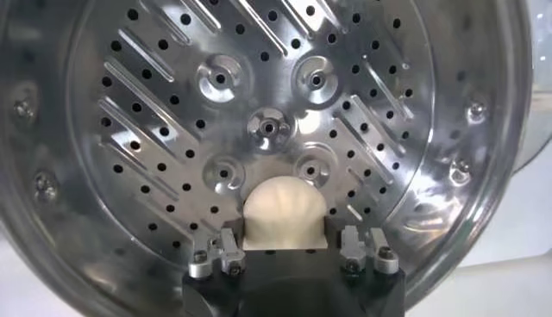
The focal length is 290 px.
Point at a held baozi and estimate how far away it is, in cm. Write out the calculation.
Location: (285, 207)
Opposite edges: (243, 213), (326, 212)
Span in the image = sqrt((326 - 243)**2 + (213 - 212)**2) = 83 px
Real span ~ 6.9 cm
Depth = focal length * real span / span in the image = 290 * 6.9 / 83 = 24.1 cm
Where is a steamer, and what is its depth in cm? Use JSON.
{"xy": [483, 171], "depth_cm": 20.5}
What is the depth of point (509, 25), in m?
0.170
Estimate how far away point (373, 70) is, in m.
0.228
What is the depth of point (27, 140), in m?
0.159
